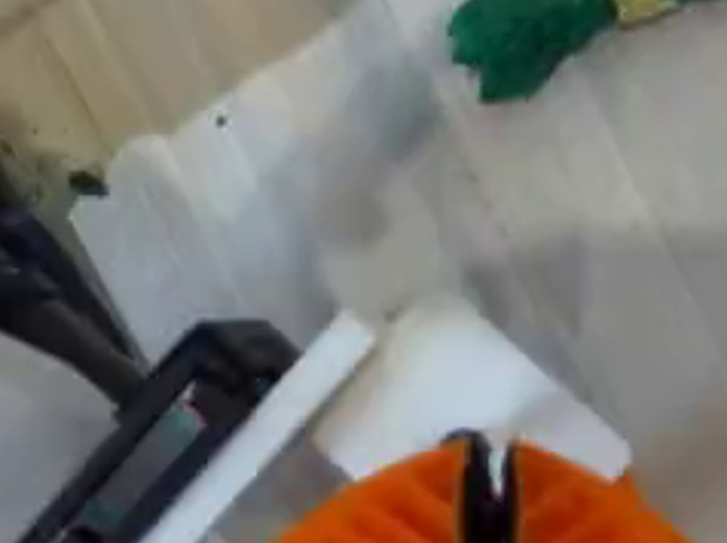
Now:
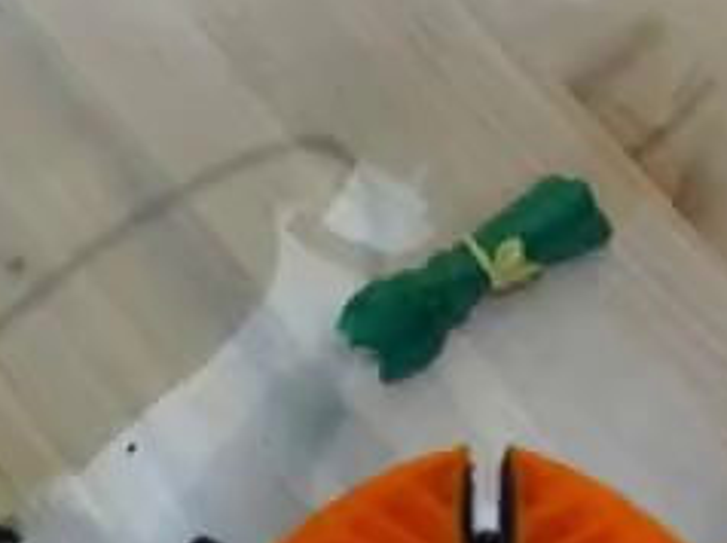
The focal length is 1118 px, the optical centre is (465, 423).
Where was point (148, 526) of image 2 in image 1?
[229, 204]
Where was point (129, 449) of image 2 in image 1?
[219, 122]
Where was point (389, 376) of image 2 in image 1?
[489, 96]
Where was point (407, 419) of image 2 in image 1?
[501, 146]
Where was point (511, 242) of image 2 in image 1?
out of view
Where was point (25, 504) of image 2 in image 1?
[113, 157]
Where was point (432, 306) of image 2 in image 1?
[548, 31]
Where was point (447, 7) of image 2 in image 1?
out of view
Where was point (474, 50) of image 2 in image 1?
out of view
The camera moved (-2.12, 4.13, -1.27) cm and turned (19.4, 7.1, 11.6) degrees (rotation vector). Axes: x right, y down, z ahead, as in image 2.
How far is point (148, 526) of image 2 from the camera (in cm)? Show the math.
In image 1: (229, 204)
Lens distortion: small
Corrected for the turn = (229, 204) rotated by (-19.4, -7.1, -11.6) degrees = (78, 652)
Shift in y = 652 - 526 = 126 px
Pixels from centre = 652 - 423 = 229 px
Depth = (focal length * move down - pixels from centre * move ahead) / shift = (1118 * 4.13 - 229 * (-1.27)) / 126 = (4617.34 - (-290.83)) / 126 = 4908.17 / 126 = 39.0 cm
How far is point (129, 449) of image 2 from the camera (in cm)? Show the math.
In image 1: (219, 122)
Lens distortion: small
Corrected for the turn = (219, 122) rotated by (-19.4, -7.1, -11.6) degrees = (58, 572)
Shift in y = 572 - 449 = 123 px
Pixels from centre = 572 - 423 = 149 px
Depth = (focal length * move down - pixels from centre * move ahead) / shift = (1118 * 4.13 - 149 * (-1.27)) / 123 = (4617.34 - (-189.23)) / 123 = 4806.57 / 123 = 39.1 cm
